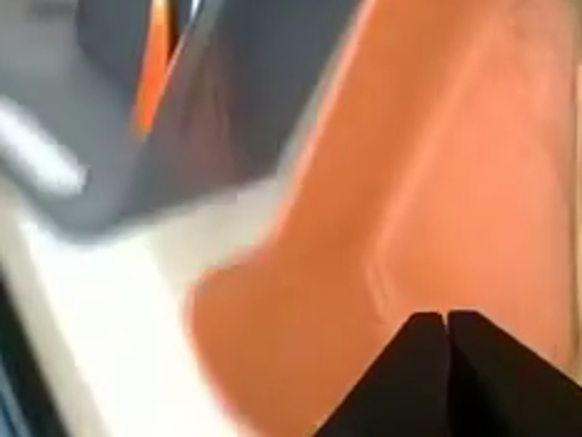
> How far is point (368,168) from where the picture was taken? In metres, please. Reply in plain English.
I'd say 0.268 meters.
> How far does the camera sit from point (223,378)? In metres, please. Reply in plain English.
It's roughly 0.233 meters from the lens.
> How far back from the lens is point (368,303)? In metres, please. Reply in plain English.
I'd estimate 0.279 meters.
> How much distance separates the camera from point (313,373)? In metres, please. Reply in plain English.
0.248 meters, roughly.
